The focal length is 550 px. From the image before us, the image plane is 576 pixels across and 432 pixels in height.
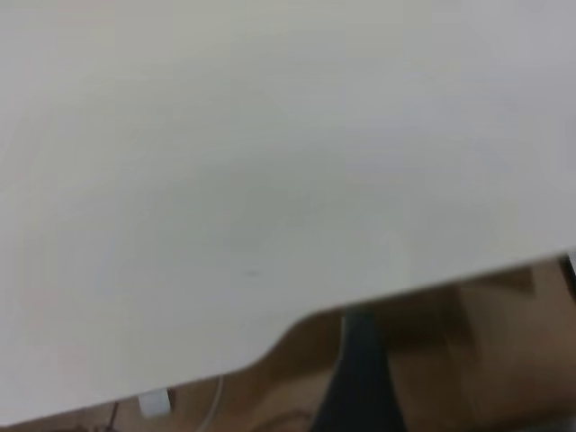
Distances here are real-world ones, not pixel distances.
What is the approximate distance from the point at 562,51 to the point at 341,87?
0.591ft

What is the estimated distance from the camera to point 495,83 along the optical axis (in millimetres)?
430

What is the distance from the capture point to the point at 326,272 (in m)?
0.354

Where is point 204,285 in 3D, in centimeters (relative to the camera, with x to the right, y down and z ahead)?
(-5.6, 4.0, 34.9)

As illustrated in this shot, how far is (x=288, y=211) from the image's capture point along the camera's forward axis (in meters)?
0.370

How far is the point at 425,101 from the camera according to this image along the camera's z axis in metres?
0.422

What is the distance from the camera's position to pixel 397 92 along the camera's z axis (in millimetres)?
424

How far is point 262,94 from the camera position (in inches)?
16.17

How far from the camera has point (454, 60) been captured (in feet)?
1.426

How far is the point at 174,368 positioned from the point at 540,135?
0.308 meters

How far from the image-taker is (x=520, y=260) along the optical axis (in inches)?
14.81

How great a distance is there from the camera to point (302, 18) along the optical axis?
442 mm

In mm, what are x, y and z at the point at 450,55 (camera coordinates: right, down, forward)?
(123, -131, 436)

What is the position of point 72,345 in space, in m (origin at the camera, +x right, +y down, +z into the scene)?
(-0.133, 0.075, 0.336)

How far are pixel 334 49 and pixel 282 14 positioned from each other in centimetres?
5.2

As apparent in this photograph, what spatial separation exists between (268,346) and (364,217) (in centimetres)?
10.6

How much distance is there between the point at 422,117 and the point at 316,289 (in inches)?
6.30

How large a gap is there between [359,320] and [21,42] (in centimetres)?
41.7

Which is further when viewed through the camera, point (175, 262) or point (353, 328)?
point (175, 262)

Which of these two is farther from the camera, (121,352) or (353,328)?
(121,352)
